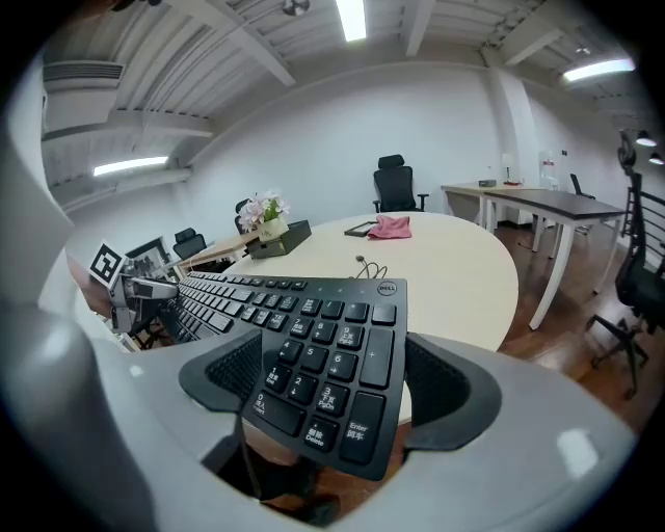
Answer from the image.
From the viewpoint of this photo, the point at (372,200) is 2.04 meters away.
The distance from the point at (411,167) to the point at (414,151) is 0.23 meters.
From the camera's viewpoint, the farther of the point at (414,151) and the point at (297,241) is the point at (414,151).
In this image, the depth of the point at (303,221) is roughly 0.72 meters.
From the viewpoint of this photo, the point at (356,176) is 1.94 meters away.
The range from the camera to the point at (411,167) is 1.74 meters.
